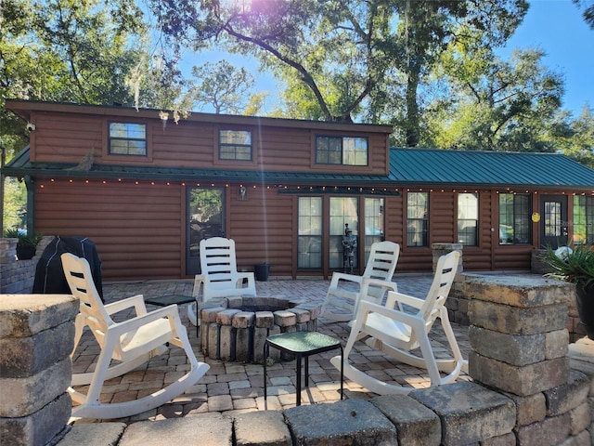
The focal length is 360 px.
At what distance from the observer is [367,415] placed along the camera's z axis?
1.46 meters

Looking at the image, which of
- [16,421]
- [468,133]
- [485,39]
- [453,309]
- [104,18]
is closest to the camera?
[16,421]

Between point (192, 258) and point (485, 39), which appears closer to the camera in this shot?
point (192, 258)

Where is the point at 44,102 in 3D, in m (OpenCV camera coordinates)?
(-5.09, -2.42, 7.30)

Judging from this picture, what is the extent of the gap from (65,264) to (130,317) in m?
2.31

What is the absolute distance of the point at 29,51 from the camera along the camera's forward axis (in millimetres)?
13555

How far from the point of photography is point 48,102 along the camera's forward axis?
7383mm

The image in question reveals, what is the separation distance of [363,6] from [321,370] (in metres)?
14.4

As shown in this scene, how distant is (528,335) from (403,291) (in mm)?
5238

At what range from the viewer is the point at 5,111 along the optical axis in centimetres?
1254

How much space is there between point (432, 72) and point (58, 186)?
14633 mm

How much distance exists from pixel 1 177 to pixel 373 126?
805 centimetres

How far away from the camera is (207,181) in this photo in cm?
759

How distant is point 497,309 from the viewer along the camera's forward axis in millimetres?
1725

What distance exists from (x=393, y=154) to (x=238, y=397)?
9.03 metres

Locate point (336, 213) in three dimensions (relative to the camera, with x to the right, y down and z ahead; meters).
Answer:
(0.93, -0.23, 8.59)

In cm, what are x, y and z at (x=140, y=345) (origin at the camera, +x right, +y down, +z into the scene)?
(-107, 84, 249)

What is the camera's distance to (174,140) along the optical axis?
806 cm

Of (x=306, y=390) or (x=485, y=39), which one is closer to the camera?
(x=306, y=390)

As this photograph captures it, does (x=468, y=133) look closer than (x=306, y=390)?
No

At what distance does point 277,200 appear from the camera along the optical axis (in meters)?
8.31

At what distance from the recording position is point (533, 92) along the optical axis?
18812 millimetres

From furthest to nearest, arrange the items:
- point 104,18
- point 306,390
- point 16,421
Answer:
point 104,18 → point 306,390 → point 16,421
